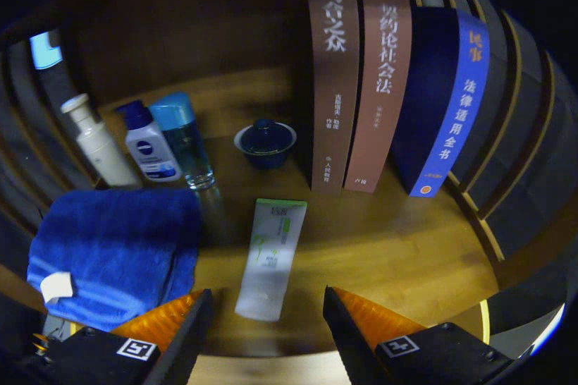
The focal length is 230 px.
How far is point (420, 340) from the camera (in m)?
0.06
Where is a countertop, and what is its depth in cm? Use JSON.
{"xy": [405, 256], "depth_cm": 19.9}
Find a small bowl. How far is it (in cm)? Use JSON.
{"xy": [265, 142], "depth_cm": 26.2}
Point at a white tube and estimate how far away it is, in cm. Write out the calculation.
Pixel: (271, 259)
Endpoints: (248, 254), (292, 263)
Span in the image = sqrt((292 - 248)^2 + (263 - 254)^2) = 45 px
Actual span: about 4.4 cm
Depth = focal length * actual span / span in the image = 230 * 4.4 / 45 = 22.5 cm
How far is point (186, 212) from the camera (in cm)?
21.3
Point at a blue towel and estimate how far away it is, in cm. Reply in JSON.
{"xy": [116, 253], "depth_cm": 15.7}
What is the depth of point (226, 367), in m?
0.14
